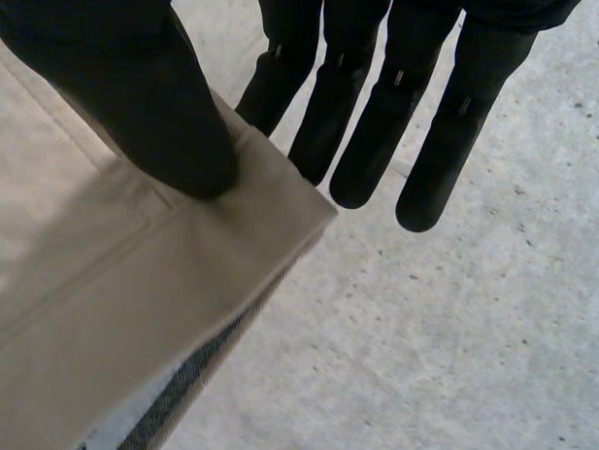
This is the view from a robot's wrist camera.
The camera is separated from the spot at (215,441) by 48.5 cm.
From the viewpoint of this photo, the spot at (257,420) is 48.6 cm away.
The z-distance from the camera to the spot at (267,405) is 48.6 cm.
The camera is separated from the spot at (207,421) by 48.5 cm.
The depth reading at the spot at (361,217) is 48.4 cm.
